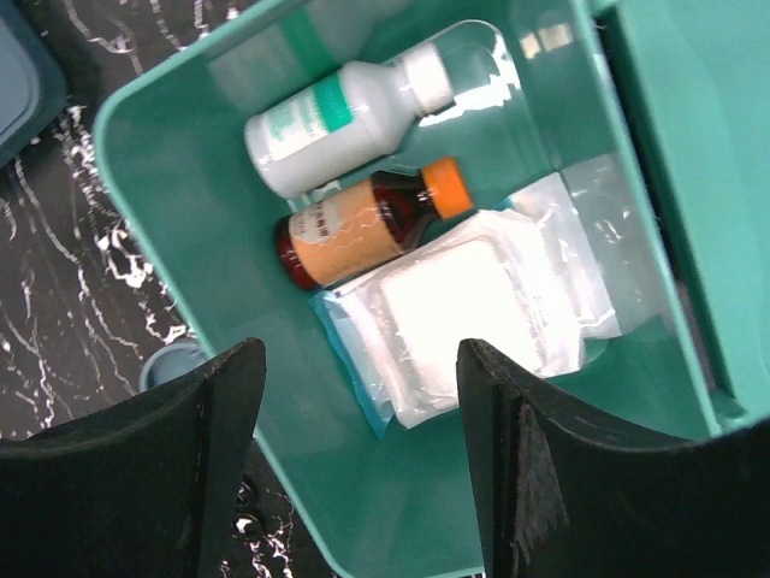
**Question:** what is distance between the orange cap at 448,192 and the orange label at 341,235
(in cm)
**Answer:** 5.6 centimetres

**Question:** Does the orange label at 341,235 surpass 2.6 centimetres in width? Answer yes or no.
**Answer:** Yes

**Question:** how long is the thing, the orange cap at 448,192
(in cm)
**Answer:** 2.7 centimetres

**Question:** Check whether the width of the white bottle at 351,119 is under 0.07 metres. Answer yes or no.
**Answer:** Yes

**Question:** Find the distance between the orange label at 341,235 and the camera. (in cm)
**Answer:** 23.4 centimetres

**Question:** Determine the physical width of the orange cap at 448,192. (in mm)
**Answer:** 17 millimetres

